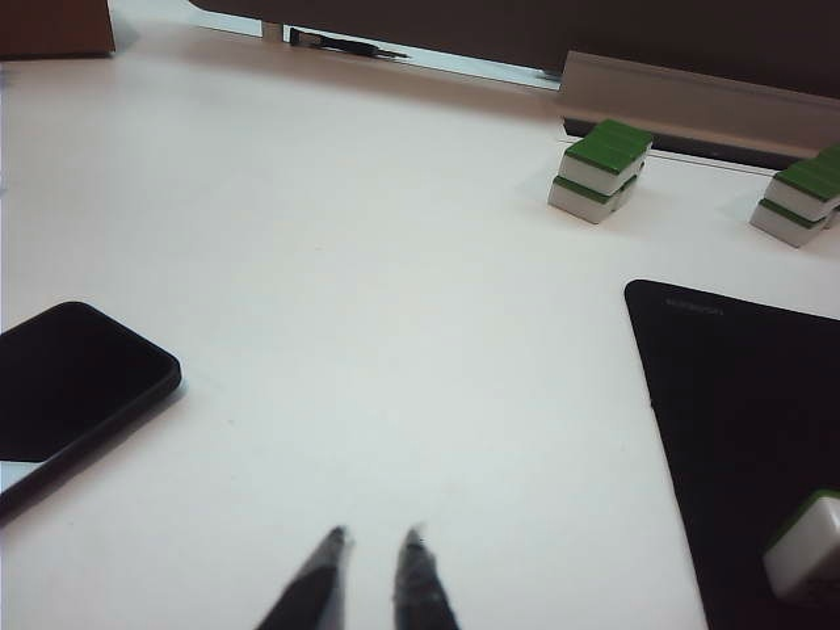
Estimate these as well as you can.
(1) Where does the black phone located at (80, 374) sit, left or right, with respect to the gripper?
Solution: left
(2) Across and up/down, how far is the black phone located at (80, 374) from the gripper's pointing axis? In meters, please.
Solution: left by 0.136; down by 0.061
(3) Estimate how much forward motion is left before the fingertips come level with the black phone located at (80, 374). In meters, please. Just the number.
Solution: 0.138
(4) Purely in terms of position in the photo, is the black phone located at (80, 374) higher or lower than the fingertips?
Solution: higher
